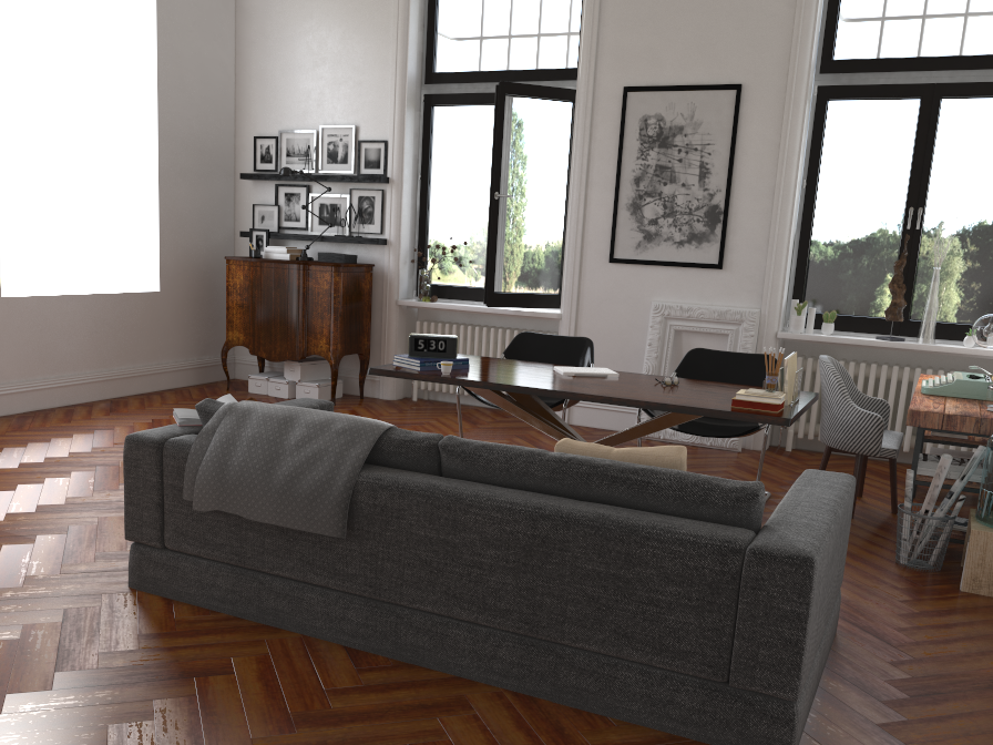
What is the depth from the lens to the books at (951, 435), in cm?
623.0
